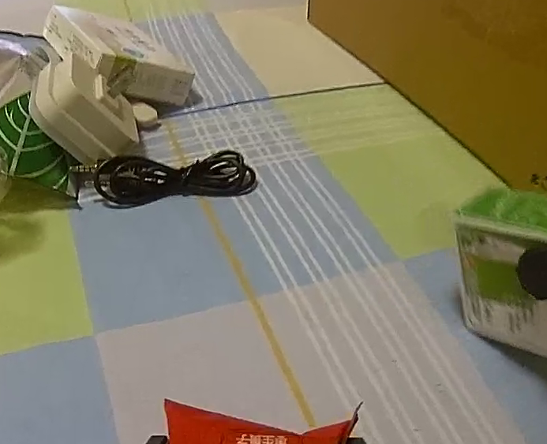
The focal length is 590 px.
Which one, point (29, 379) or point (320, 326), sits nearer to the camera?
point (29, 379)

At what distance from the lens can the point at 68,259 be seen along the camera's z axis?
0.898ft

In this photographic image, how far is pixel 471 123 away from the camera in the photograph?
35.4 centimetres

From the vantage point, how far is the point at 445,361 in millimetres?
235

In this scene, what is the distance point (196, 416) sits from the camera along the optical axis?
146 millimetres

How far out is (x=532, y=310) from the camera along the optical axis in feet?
0.693

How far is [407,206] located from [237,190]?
9.2 cm

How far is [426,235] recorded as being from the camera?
0.299 m

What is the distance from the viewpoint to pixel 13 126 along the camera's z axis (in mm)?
302

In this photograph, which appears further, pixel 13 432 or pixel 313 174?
pixel 313 174

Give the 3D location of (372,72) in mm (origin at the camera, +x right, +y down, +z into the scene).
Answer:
(76, -117, 446)

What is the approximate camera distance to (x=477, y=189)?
1.096 ft

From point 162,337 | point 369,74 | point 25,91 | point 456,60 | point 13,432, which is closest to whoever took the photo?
point 13,432

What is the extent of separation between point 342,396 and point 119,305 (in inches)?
4.13

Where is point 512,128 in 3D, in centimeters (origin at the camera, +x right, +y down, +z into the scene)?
(13.8, -5.8, 32.1)

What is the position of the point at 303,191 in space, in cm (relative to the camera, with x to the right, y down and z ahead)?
(1.6, -1.7, 32.2)

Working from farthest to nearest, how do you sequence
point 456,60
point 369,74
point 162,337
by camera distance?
point 369,74 → point 456,60 → point 162,337

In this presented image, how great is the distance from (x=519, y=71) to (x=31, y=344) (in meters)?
0.283

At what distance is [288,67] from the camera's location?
17.44 inches

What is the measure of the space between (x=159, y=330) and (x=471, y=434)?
13.5cm

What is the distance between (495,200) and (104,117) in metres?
0.198

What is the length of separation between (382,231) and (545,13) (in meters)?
0.146

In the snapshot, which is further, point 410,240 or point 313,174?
point 313,174
